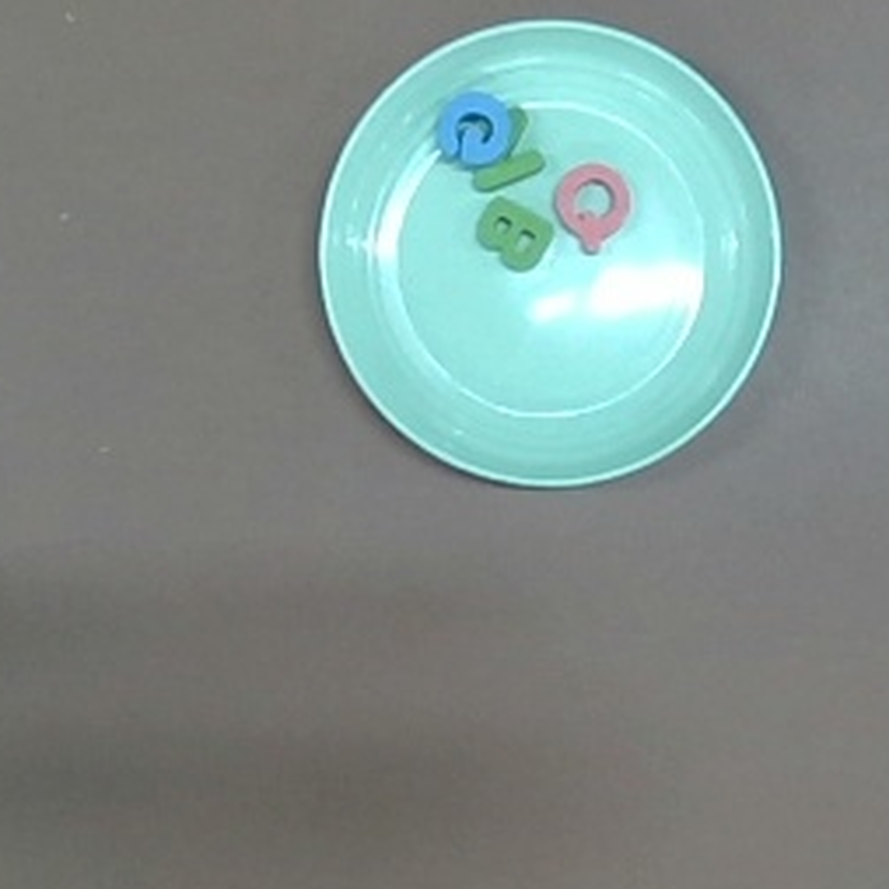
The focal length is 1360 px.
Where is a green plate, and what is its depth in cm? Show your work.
Position in the image: (575, 365)
Endpoints: (549, 22), (549, 484)
Size in the image = 484 - 22 = 462 px
Actual size ≈ 19.8 cm
Depth = focal length · actual size / size in the image = 1360 · 19.8 / 462 = 58.3 cm
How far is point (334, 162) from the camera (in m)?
0.60
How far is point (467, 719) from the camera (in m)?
0.62
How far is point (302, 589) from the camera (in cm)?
61.7
